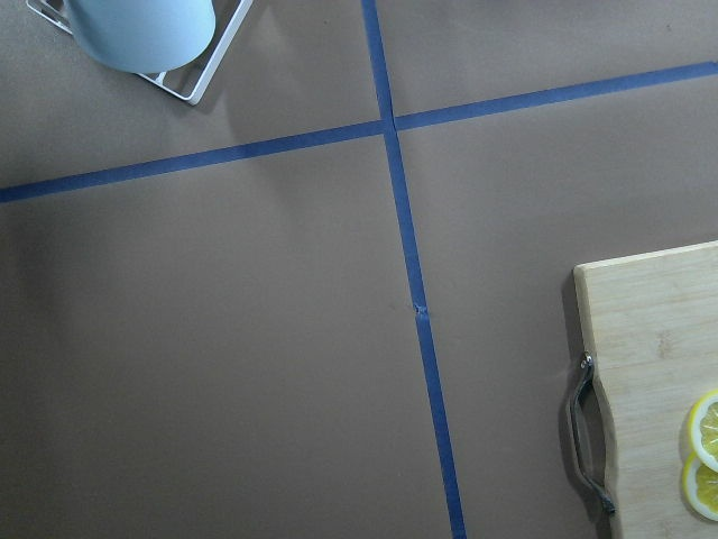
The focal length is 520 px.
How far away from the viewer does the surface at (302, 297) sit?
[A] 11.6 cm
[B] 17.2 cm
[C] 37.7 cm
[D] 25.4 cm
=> [C] 37.7 cm
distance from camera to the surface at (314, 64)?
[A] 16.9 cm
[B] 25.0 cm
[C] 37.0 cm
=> [C] 37.0 cm
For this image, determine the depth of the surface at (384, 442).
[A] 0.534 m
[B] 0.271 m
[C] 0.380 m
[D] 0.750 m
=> [C] 0.380 m
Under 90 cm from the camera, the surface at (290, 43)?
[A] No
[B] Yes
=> [B] Yes
